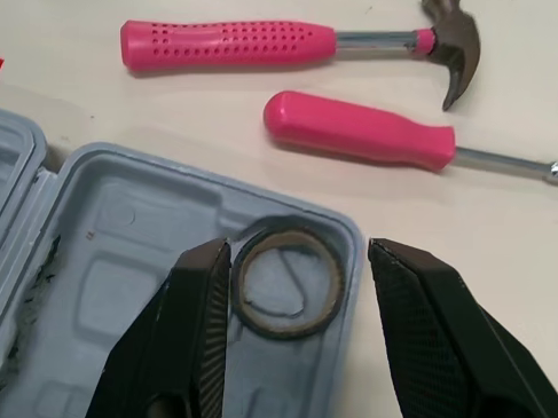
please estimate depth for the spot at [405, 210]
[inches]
8.3 inches
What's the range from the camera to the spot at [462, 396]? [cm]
6.1 centimeters
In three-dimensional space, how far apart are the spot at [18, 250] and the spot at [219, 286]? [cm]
11.1 centimeters
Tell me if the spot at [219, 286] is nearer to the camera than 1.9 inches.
no
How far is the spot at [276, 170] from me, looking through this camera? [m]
0.205 meters
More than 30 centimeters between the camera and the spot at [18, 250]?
no
